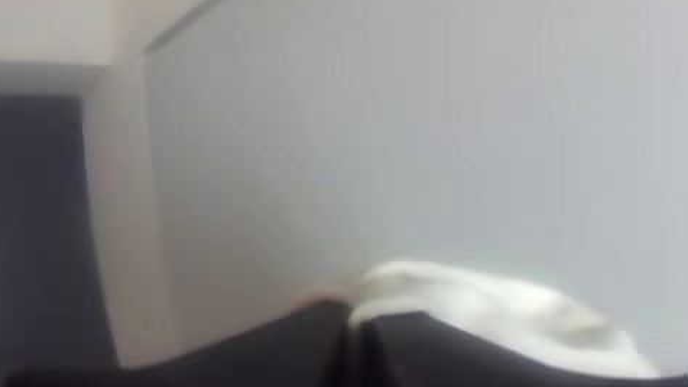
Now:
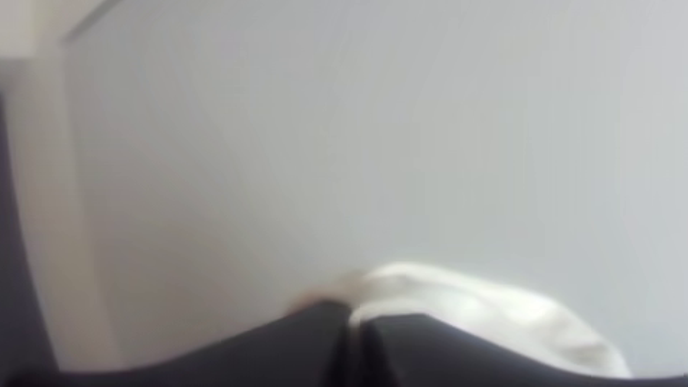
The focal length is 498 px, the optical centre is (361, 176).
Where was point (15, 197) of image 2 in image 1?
[88, 198]
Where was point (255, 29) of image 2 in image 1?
[339, 50]
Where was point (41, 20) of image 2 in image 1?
[121, 29]
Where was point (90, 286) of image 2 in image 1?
[160, 290]
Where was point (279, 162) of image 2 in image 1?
[360, 181]
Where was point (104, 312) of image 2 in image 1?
[172, 316]
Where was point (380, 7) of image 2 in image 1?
[464, 34]
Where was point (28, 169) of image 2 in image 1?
[103, 172]
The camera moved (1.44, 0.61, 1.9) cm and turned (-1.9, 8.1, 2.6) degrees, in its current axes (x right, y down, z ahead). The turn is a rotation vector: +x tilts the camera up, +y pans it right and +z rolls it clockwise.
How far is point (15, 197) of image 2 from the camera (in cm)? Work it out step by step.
Match in image 1: (88, 198)
Lens distortion: too large to triangulate
Depth ≈ 148.3 cm
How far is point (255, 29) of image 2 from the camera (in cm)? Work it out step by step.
Match in image 1: (339, 50)
Lens distortion: too large to triangulate
Depth ≈ 81.8 cm
